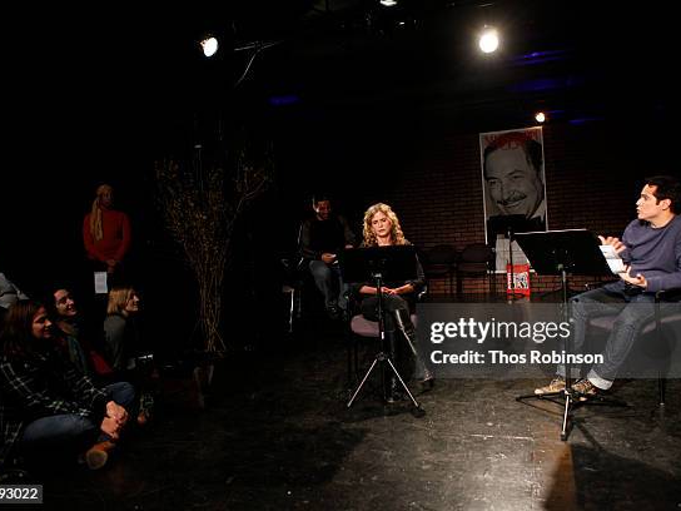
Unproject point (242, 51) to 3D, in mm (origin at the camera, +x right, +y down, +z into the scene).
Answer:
(-1139, -2362, 6030)

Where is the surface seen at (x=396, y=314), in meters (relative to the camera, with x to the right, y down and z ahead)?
(0.41, 0.43, 3.76)

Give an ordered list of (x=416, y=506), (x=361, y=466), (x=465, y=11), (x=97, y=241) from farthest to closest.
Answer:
(x=465, y=11)
(x=97, y=241)
(x=361, y=466)
(x=416, y=506)

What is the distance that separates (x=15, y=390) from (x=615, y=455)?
305cm

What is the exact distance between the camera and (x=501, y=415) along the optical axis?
10.7 feet

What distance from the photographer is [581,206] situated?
7819mm

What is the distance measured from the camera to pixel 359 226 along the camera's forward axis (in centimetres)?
868

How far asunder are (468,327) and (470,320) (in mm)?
265

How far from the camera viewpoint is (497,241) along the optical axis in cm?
813

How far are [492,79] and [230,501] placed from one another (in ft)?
22.2

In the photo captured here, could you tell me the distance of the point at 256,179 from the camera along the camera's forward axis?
6.33m

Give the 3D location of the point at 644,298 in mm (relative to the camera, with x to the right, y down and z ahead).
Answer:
(1996, 284, 3380)

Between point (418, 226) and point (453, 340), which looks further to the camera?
point (418, 226)

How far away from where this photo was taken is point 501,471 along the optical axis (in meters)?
2.47

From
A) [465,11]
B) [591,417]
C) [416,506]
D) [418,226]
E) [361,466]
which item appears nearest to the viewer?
[416,506]

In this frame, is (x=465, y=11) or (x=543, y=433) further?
(x=465, y=11)

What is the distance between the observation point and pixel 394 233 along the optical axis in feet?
13.5

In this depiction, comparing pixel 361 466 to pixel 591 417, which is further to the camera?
pixel 591 417

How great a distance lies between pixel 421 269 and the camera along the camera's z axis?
12.8 feet

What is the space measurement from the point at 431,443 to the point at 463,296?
18.0 ft

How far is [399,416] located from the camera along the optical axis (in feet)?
11.0

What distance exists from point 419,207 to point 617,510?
6751 millimetres

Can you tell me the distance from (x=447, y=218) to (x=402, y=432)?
579 centimetres
